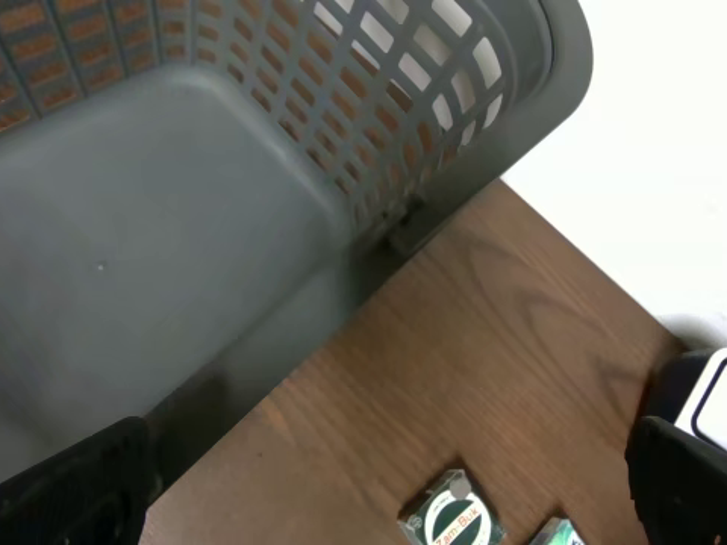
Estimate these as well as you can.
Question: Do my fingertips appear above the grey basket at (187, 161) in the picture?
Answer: No

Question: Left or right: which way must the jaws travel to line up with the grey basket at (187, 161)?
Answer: Left

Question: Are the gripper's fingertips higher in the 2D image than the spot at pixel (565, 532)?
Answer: Yes

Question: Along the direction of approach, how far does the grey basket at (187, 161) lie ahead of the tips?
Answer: 31.9 centimetres

